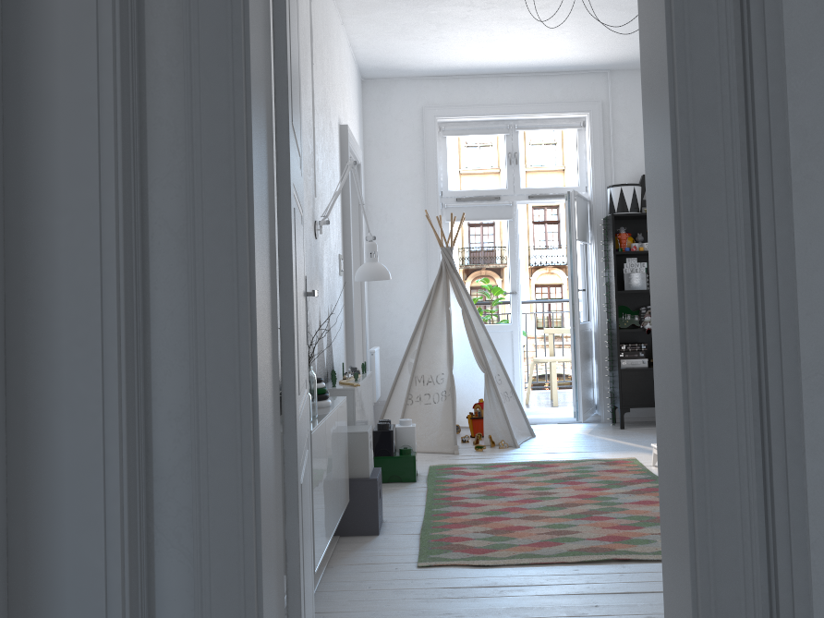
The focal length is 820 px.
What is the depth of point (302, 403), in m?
2.768
